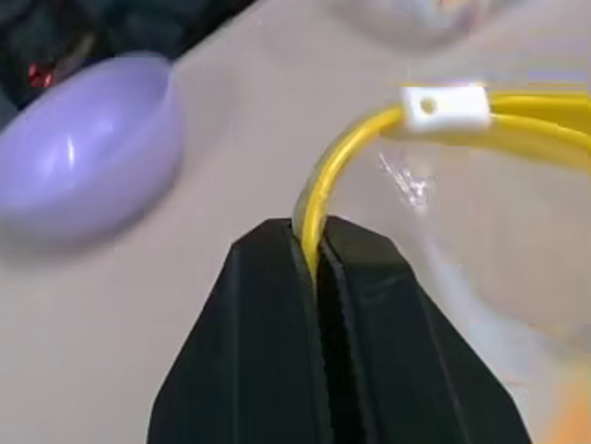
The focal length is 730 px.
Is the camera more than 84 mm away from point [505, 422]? no
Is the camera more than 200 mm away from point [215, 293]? no
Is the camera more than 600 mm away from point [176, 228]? no
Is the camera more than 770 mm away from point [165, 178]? no
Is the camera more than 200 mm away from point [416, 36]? yes
